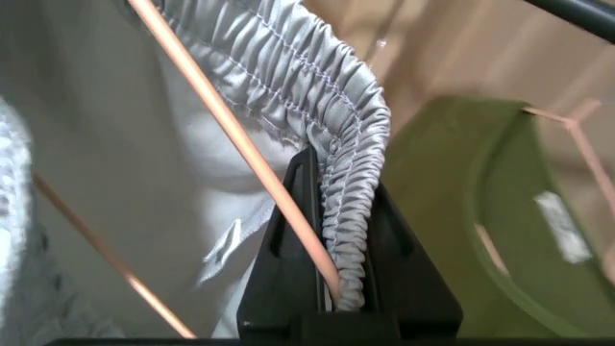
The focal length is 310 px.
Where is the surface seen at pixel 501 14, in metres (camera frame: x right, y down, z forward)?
(0.284, -0.231, 0.448)

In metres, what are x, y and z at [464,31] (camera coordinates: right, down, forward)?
(0.248, -0.222, 0.483)

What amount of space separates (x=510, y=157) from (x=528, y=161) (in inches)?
0.86

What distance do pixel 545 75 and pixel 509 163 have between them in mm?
215

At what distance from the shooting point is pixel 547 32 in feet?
1.40

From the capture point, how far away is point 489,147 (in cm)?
35.5

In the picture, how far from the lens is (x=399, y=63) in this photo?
0.55m

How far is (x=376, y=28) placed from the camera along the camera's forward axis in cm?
54.8

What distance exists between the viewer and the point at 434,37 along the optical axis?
50.8 cm

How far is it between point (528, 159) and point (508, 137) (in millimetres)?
36

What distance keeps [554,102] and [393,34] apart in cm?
26.9

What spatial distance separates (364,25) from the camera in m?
0.55

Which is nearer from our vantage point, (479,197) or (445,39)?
(479,197)

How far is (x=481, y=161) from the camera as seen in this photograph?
358mm

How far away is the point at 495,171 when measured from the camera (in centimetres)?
34.8

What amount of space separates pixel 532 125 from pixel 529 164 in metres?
0.04

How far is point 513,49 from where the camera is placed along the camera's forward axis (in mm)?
458

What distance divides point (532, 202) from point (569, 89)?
256 mm

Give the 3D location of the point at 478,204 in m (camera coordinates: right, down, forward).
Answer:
(0.192, 0.034, 0.345)
